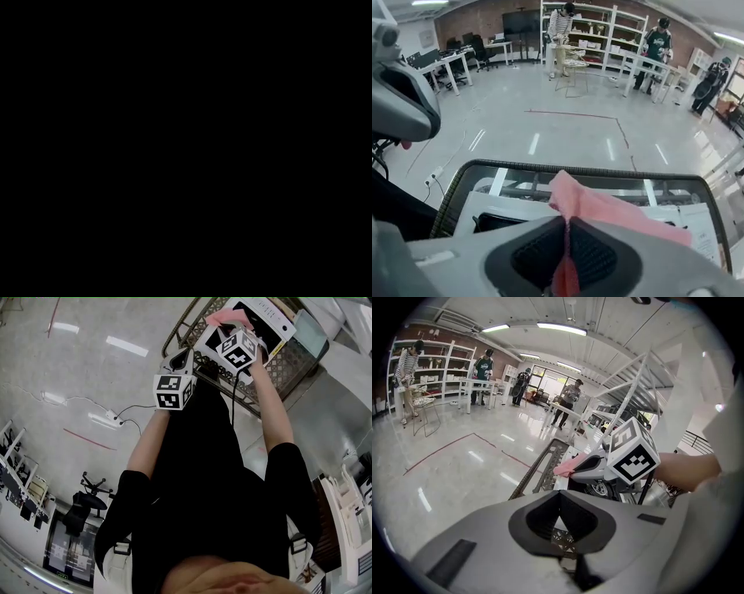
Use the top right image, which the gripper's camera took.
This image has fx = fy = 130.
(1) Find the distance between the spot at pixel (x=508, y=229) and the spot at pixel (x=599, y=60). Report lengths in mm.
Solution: It's about 4598 millimetres.
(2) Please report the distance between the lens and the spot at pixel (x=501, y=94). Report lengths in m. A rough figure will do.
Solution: The depth is 2.05 metres.
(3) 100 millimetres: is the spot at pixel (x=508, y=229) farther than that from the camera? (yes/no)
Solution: No
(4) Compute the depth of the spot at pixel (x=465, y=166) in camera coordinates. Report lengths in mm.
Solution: About 242 millimetres.
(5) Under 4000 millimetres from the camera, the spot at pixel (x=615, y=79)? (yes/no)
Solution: Yes
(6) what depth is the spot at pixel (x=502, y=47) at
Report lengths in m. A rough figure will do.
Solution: Its depth is about 3.48 metres.
